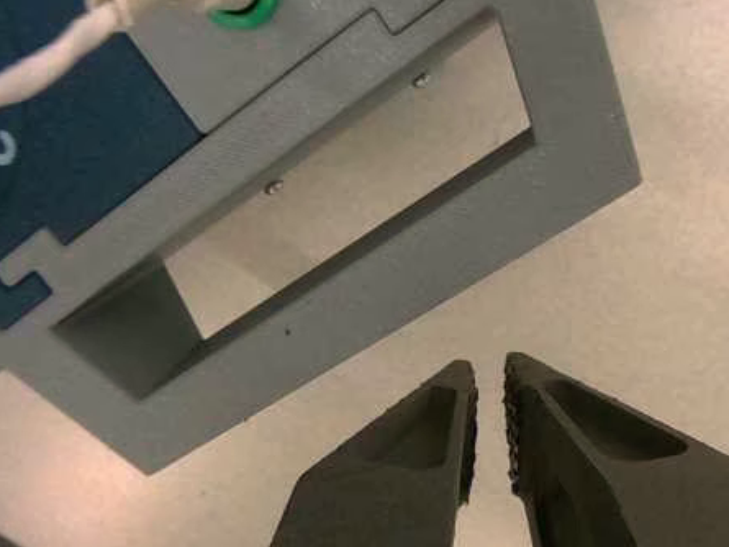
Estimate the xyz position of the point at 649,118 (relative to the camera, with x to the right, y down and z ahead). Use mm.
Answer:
(79, -43, 184)

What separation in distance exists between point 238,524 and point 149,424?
0.14 meters

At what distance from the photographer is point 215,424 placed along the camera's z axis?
14.3 centimetres

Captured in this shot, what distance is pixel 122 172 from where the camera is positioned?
129 millimetres

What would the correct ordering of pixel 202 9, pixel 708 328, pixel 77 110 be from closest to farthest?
pixel 202 9 → pixel 77 110 → pixel 708 328

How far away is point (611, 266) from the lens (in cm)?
20.1

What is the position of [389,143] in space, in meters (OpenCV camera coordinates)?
(0.008, -0.039, 0.206)

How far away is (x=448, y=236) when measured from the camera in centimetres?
11.8

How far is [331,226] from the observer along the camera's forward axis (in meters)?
0.22

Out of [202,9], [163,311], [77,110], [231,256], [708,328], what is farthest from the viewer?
[231,256]

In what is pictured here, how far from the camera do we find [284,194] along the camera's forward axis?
0.721 feet

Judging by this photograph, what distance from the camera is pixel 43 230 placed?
0.451ft

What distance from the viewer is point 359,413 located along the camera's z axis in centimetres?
24.0

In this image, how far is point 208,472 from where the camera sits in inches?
10.39

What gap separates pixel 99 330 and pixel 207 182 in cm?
4.7

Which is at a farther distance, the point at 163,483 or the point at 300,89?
the point at 163,483

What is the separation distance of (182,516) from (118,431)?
0.14 metres

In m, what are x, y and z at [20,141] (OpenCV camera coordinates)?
(-0.061, -0.024, 0.132)

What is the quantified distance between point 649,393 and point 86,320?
0.528 ft

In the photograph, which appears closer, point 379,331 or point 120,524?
point 379,331

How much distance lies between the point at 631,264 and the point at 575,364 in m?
0.04

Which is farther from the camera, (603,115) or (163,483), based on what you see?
(163,483)

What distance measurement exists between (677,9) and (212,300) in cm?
16.7
